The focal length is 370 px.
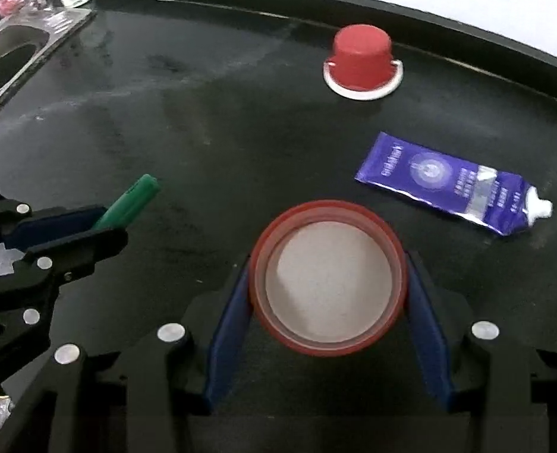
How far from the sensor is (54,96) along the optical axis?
0.408m

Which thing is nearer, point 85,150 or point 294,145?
point 294,145

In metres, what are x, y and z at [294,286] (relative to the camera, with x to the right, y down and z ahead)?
(0.005, 0.019, 0.116)

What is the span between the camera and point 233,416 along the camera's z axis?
0.700 feet

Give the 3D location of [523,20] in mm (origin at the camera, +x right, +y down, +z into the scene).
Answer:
(231, -192, 249)

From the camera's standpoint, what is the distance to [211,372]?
7.9cm

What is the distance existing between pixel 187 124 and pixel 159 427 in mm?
314

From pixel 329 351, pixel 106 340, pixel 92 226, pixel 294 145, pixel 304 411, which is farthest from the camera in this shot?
pixel 294 145

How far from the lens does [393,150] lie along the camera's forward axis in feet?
0.910

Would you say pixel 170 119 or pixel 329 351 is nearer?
pixel 329 351

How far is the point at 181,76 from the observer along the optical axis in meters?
0.374

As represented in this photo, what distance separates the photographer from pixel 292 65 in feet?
1.153

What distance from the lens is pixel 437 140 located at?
0.282m

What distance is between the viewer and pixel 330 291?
0.114 metres

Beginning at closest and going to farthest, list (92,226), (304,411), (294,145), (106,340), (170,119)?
(92,226) → (304,411) → (106,340) → (294,145) → (170,119)

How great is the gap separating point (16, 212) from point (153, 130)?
0.693ft

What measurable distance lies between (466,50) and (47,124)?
1.627 ft

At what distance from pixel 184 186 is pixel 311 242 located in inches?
8.04

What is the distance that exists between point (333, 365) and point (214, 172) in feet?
0.593

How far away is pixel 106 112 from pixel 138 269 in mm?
204

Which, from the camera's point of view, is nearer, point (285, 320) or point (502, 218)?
point (285, 320)

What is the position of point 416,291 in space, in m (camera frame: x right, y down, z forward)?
(0.039, 0.020, 0.100)

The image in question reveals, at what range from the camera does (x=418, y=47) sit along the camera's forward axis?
0.335 meters
